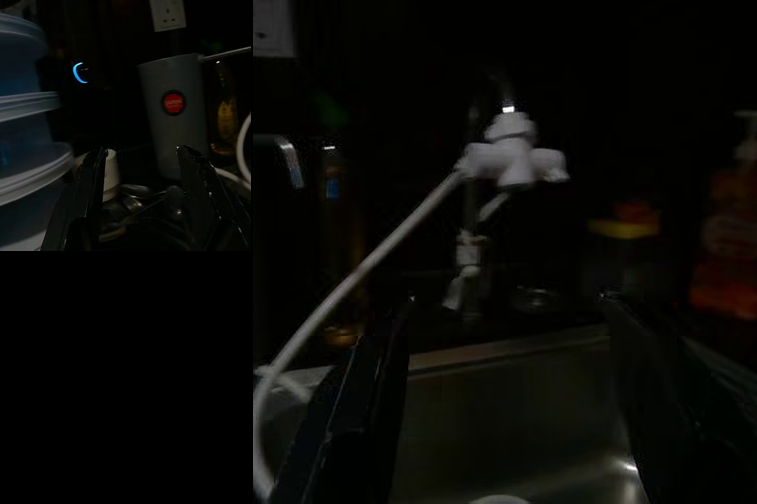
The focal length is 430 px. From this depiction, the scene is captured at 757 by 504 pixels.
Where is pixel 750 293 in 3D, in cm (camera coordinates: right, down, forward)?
(31.5, 5.3, 56.9)

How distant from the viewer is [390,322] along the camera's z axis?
0.288ft

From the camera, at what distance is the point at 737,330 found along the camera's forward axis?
0.561 m

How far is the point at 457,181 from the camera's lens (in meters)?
0.366

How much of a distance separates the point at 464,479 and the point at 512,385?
4.81 inches

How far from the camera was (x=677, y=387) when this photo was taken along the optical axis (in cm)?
7.4

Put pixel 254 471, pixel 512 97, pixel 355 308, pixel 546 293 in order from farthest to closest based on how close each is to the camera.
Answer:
pixel 546 293, pixel 355 308, pixel 512 97, pixel 254 471

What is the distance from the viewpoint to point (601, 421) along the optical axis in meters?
0.550

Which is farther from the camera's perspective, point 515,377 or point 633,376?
point 515,377

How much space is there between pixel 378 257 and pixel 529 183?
0.167 m

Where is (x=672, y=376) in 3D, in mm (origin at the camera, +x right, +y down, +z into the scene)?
(29, 21, 75)

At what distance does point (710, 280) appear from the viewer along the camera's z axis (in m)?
0.584

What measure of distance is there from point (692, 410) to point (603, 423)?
0.526m

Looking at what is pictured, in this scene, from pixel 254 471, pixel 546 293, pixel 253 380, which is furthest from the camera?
pixel 546 293

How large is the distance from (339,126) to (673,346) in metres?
0.422

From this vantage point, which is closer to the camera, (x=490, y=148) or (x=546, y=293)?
(x=490, y=148)

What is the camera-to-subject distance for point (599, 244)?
1.954 feet

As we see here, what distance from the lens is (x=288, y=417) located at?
1.278ft

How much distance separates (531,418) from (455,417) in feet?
0.315

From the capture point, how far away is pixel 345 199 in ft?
1.399

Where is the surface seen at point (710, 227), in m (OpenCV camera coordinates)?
(0.269, -0.033, 0.577)

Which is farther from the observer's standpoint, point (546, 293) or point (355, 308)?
point (546, 293)

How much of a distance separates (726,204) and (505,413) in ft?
1.261
